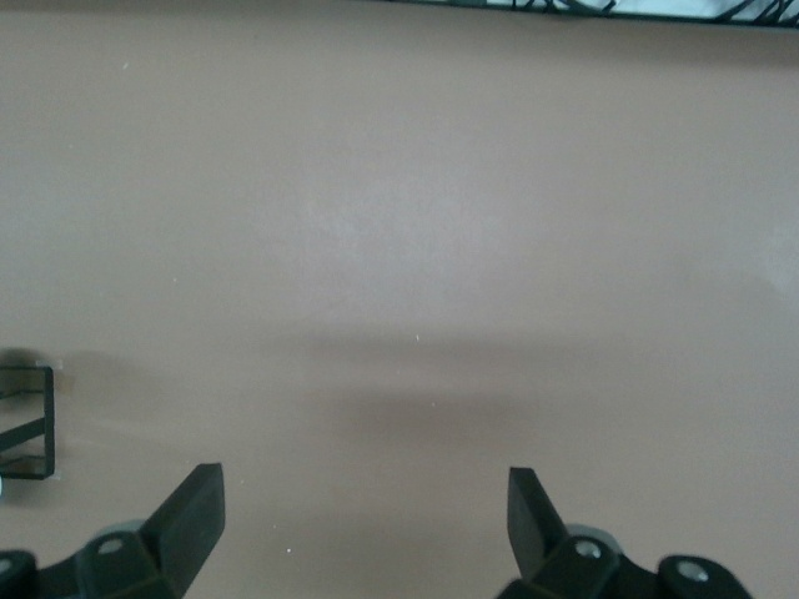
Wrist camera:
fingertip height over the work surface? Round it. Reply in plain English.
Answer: The drop is 40 cm.
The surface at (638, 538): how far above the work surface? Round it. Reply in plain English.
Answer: It's 0 cm up.
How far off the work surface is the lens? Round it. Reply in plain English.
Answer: It's 55 cm up.
